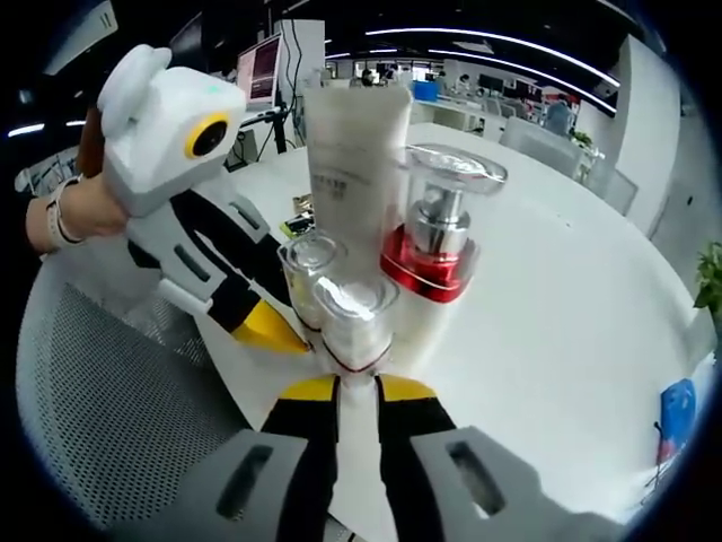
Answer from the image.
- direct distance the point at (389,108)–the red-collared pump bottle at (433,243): 2.0 inches
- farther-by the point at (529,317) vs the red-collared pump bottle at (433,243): 5.1 inches
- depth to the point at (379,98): 2.7 inches
